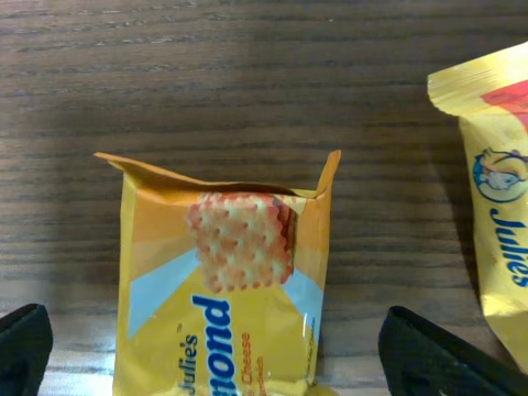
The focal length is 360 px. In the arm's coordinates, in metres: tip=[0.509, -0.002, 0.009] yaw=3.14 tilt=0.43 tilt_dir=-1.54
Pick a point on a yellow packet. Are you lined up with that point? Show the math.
Yellow packet: at (223, 245)
Going straight down, the gripper lands at: (209, 324)
Offset right in the picture ≈ 0.003 m
Offset up in the picture ≈ 0.023 m
Picture right, in the arm's axes = (cos(yaw), sin(yaw)) = (cos(3.14), sin(3.14)) = (-1.000, 0.002)
Picture up, in the arm's axes = (-sin(yaw), cos(yaw)) = (-0.002, -1.000)
Move = offset right × picture right + offset up × picture up = 0.003 × (-1.000, 0.002) + 0.023 × (-0.002, -1.000) = (-0.003, -0.023) m
New position = tip + move = (0.509, -0.002) + (-0.003, -0.023) = (0.506, -0.025) m
Length of the move = √((-0.003)² + (-0.023)²) = 0.023 m
Lined up (within 0.02 m)? 0.023 ≥ 0.02, so no
